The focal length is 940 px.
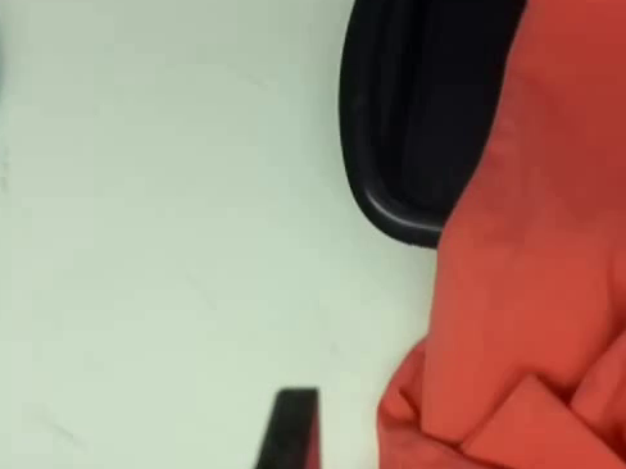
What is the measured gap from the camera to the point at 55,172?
0.482m

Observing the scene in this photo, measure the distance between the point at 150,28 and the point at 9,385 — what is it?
0.633ft

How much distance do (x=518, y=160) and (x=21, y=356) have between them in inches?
10.69

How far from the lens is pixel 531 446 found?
0.363 m

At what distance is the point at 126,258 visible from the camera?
46.5 cm

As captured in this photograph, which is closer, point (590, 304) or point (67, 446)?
point (590, 304)

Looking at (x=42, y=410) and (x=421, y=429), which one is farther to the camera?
(x=42, y=410)

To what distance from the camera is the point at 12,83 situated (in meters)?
0.494

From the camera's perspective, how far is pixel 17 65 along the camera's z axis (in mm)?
493

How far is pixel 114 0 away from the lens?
47.3cm

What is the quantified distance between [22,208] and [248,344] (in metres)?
0.141

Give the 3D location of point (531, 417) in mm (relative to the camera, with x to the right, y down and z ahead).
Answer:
(87, 72, 363)

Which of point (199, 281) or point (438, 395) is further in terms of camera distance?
point (199, 281)

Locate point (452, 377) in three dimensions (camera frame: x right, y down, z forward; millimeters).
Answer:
(58, 59, 382)

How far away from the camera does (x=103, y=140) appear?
47.3 centimetres

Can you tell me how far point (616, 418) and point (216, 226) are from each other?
20.3 cm

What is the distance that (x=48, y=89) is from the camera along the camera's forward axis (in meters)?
0.486
